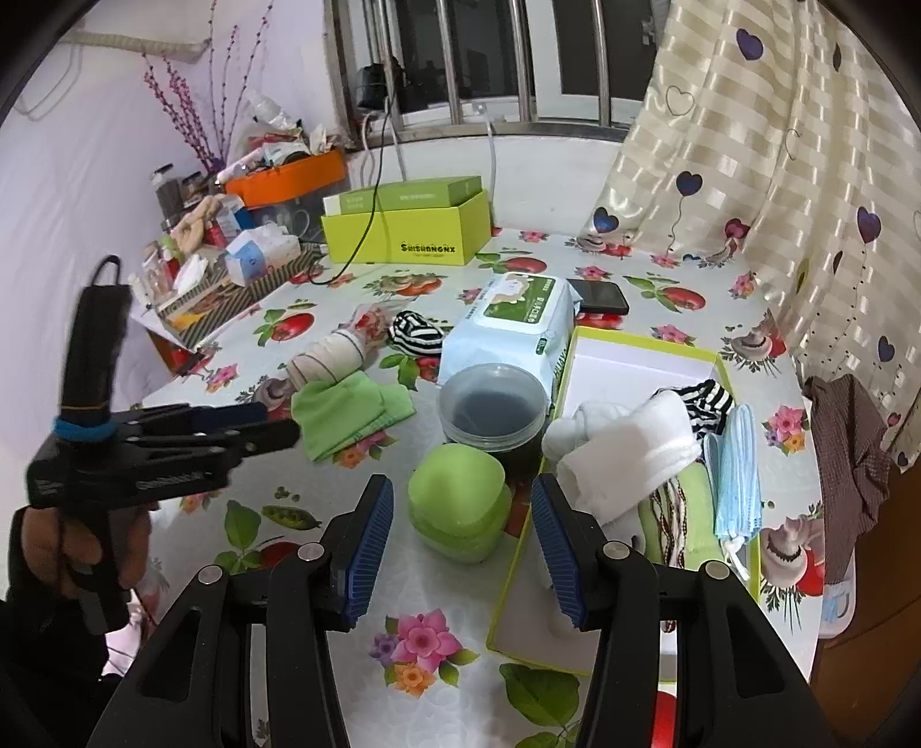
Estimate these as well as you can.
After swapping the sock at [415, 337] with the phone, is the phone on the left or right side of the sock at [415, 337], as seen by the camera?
Left
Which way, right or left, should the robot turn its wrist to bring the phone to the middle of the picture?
Right
